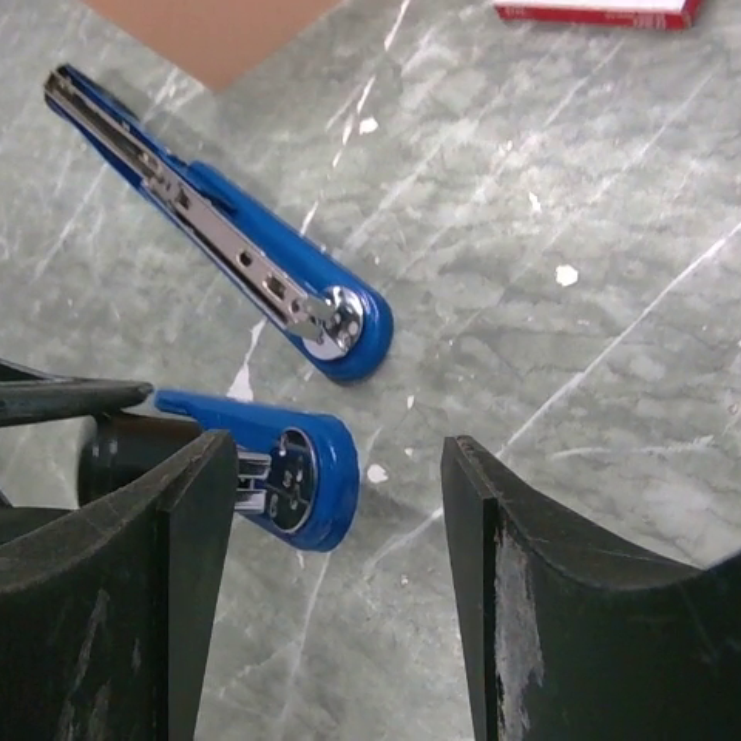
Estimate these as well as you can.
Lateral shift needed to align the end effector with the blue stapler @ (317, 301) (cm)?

Just about 1.1 cm left.

